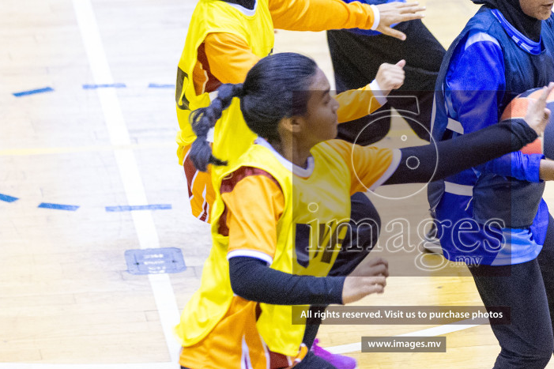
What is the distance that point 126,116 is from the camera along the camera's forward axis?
1451cm

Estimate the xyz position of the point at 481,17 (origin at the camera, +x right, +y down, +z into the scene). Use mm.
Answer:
(638, -520, 8738)

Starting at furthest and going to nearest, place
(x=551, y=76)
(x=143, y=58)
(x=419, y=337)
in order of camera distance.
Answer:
(x=143, y=58) > (x=419, y=337) > (x=551, y=76)

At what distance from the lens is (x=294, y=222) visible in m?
7.89

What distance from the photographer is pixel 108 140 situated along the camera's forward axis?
46.3 feet

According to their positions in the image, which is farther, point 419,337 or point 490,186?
point 419,337

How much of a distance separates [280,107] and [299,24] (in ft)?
9.46

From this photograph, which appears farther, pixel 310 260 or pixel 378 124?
pixel 378 124

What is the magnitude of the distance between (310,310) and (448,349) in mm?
3315

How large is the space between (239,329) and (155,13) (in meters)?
8.76

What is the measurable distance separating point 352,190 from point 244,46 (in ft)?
3.59

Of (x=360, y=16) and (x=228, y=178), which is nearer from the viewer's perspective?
(x=228, y=178)

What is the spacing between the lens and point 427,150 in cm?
833

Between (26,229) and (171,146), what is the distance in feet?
4.80

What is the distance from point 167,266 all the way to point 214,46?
121 inches

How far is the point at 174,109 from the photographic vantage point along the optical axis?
1498 cm

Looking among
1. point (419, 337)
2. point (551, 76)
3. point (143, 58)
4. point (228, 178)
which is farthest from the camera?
point (143, 58)

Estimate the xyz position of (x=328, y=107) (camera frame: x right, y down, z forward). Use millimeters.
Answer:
(141, -211, 7731)

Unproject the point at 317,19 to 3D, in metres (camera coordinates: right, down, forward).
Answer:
(0.15, -0.62, 10.51)

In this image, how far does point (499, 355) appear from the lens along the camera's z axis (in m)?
9.27

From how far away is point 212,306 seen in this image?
7.79 m

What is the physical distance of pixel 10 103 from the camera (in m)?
14.6

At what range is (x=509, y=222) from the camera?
29.1ft
